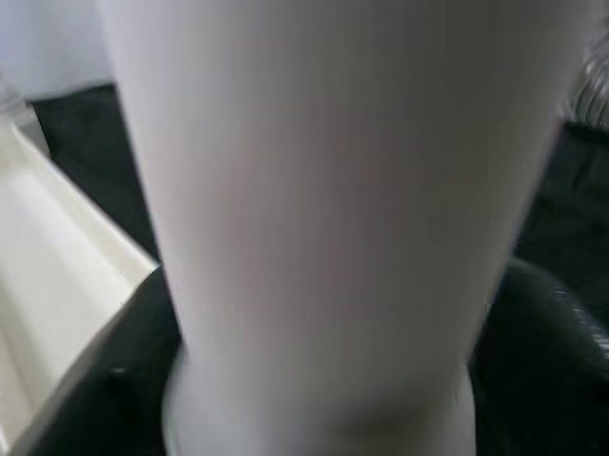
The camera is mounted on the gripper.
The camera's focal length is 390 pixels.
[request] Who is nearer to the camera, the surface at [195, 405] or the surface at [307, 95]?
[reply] The surface at [307, 95]
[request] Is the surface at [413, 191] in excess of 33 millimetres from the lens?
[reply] Yes
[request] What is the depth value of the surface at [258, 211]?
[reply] 46 millimetres
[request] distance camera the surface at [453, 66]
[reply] 38 millimetres
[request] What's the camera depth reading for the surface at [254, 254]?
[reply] 49 millimetres
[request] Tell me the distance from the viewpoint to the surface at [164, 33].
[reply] 42 millimetres
